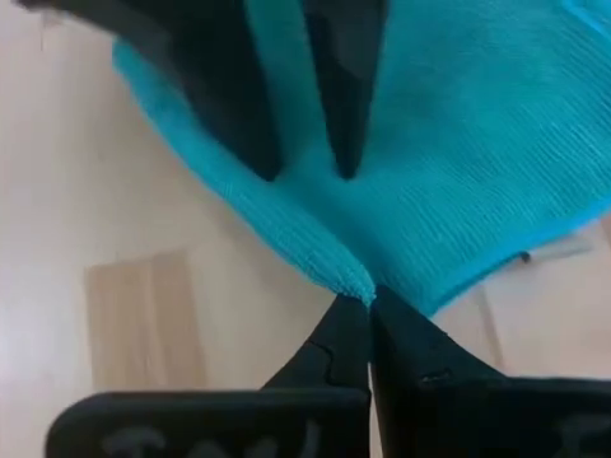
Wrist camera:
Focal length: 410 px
Point (236, 75) sits twelve centimetres from the camera.
Point (51, 304) has a depth from the camera of fifteen centimetres.
From where the picture was taken, point (591, 204) is about fourteen centimetres away.
Seen from the camera, point (229, 224) lies at a depth of sixteen centimetres.
Straight-line distance, point (51, 304) to point (236, 75): eleven centimetres.
The z-distance from the camera to point (71, 92) is eighteen centimetres.
The estimated depth of point (93, 276) from the camera is fifteen centimetres.
